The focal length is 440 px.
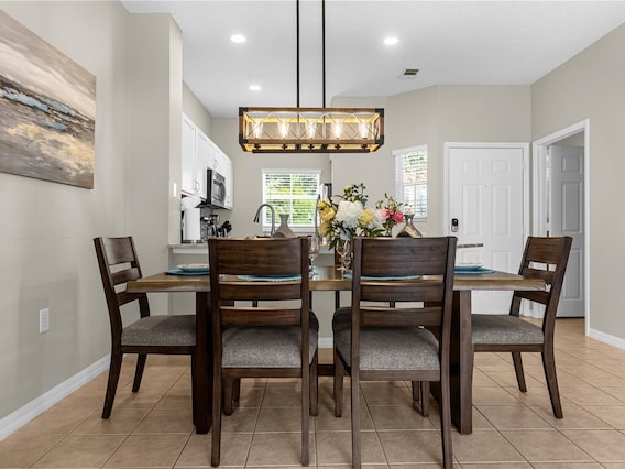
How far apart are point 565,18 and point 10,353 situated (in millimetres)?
4431

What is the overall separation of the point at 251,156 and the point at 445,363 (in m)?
5.42

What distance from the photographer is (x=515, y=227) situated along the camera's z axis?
509 centimetres

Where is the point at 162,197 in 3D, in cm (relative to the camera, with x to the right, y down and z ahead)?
(-117, -29, 344)

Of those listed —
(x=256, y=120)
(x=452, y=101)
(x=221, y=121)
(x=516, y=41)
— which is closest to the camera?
(x=256, y=120)

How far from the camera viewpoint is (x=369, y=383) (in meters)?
2.74

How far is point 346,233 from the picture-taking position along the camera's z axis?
225 cm

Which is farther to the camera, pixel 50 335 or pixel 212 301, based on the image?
pixel 50 335

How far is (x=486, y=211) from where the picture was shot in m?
5.09

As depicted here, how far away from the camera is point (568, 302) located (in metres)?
4.94

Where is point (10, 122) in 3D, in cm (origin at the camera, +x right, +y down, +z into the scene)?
(-140, -52, 205)

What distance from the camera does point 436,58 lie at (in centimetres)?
437

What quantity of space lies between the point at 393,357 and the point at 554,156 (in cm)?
424

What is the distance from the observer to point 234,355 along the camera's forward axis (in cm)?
176

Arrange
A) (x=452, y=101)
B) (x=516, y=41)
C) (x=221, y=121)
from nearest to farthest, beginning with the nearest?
(x=516, y=41) < (x=452, y=101) < (x=221, y=121)

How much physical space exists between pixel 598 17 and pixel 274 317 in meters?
3.69

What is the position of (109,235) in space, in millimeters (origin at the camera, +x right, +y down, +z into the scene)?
(-1449, 4, 3142)

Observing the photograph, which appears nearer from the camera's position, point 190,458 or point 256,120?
point 190,458

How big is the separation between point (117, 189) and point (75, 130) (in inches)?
28.2

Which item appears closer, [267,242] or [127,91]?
[267,242]

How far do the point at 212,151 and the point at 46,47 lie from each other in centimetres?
301

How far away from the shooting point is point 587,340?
3.87m

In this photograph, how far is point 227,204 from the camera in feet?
20.4
